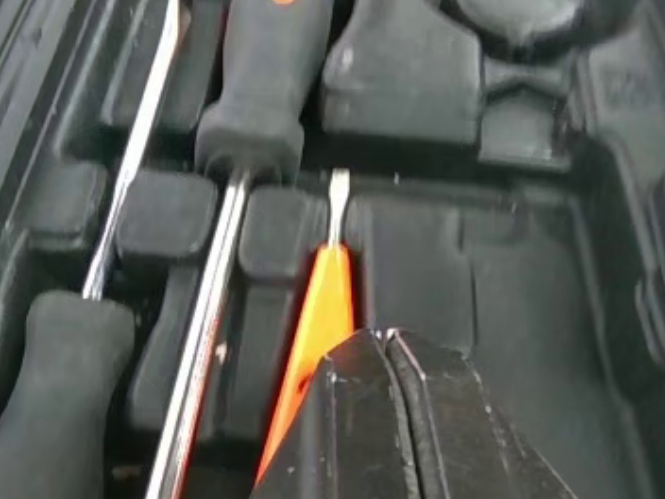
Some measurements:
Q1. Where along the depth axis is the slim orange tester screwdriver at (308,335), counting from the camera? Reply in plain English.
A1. It's about 0.127 meters away.

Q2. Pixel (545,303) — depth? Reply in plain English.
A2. I'd say 0.151 meters.

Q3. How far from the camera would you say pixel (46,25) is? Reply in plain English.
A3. Estimated at 0.163 meters.

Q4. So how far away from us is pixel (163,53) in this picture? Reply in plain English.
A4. I'd estimate 0.173 meters.

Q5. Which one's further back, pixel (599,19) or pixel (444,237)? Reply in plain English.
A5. It's pixel (599,19).

